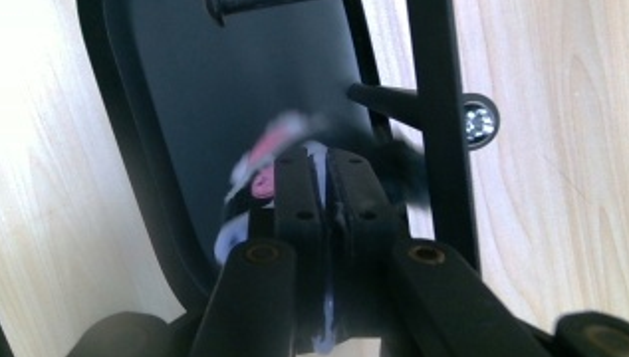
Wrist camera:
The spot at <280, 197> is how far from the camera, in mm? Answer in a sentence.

Looking through the camera, the spot at <280, 197> is about 89 mm away.

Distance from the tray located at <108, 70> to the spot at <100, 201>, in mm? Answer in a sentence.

The actual distance between the spot at <100, 201> and the tray located at <108, 70> is close to 88 mm.

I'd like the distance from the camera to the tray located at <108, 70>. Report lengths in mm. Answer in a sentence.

Relative to the camera, the tray located at <108, 70> sits at a depth of 256 mm.

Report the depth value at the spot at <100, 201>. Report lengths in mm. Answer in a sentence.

The spot at <100, 201> is at a depth of 281 mm.

